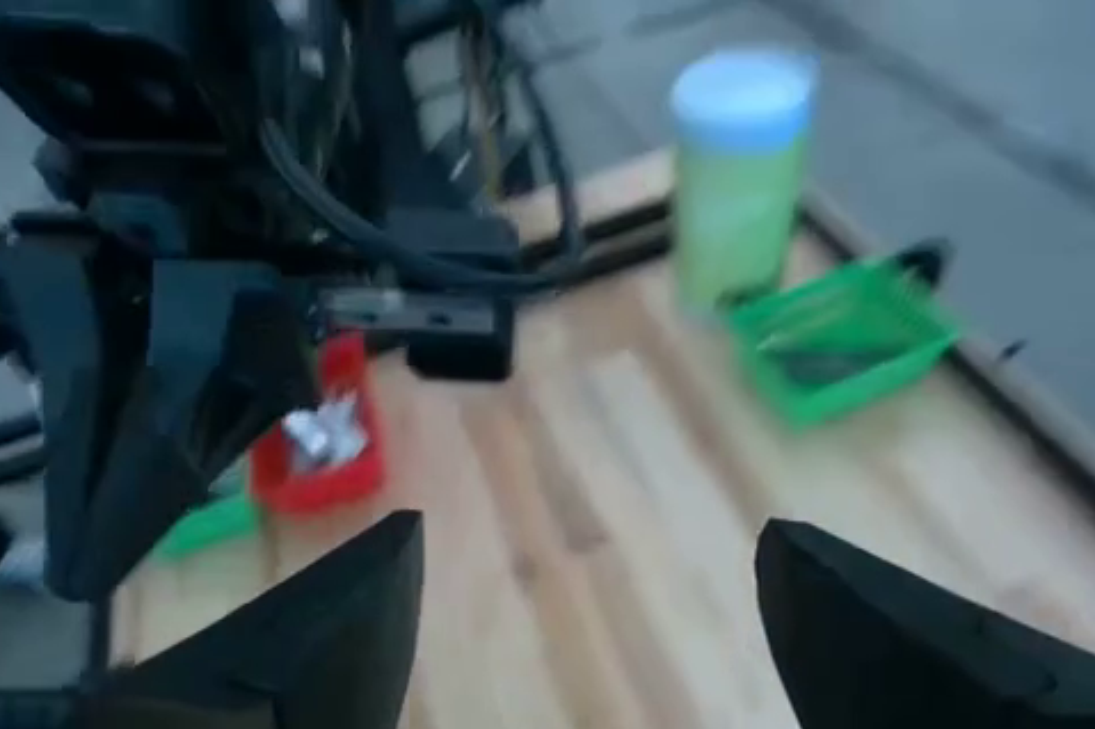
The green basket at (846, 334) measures 160 mm across.
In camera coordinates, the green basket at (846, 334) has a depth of 658 mm.
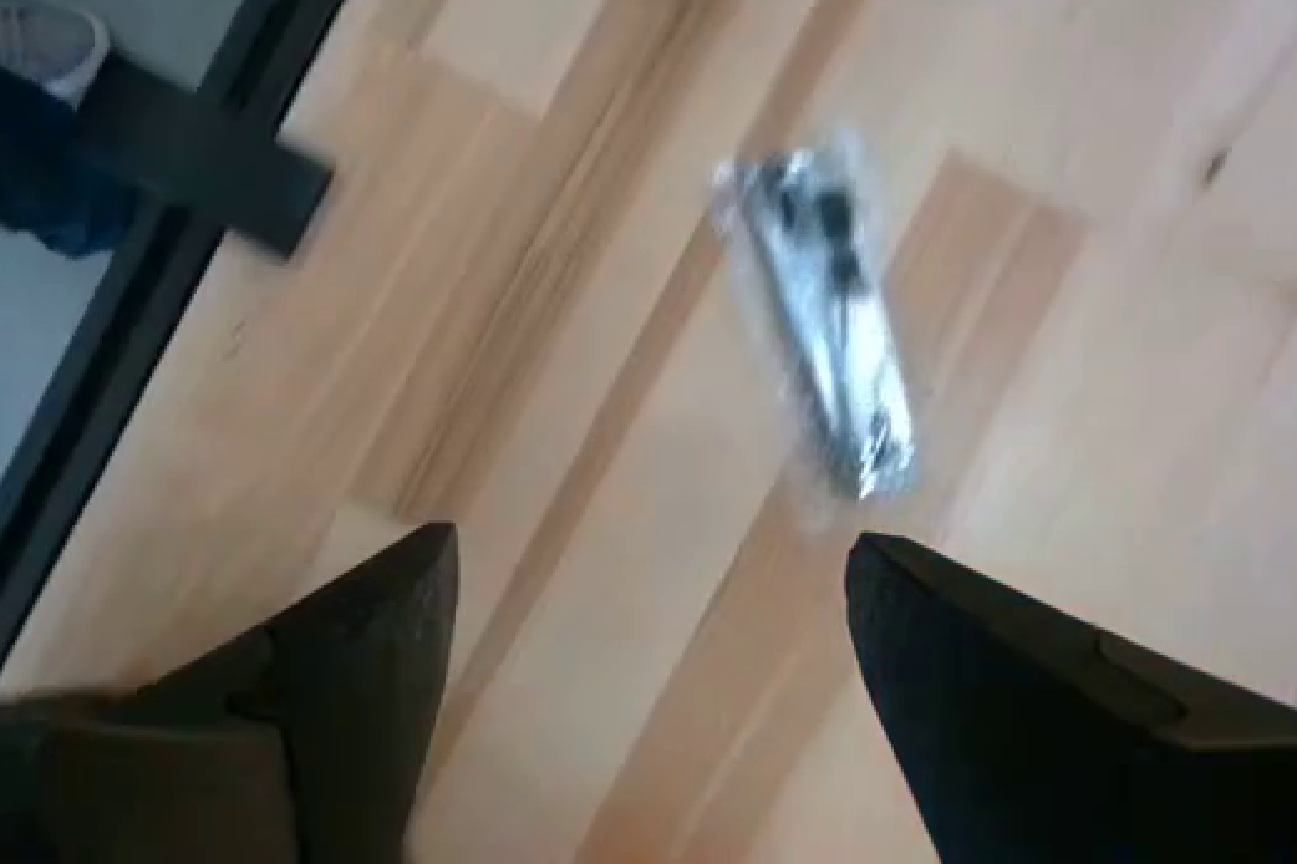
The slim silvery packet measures 28 mm across.
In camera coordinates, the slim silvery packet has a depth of 185 mm.
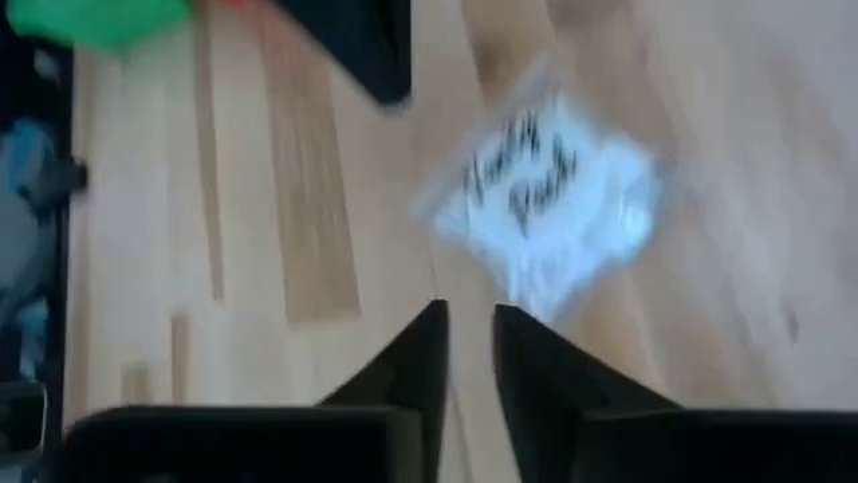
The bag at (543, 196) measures 96 mm across.
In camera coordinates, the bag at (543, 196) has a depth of 193 mm.
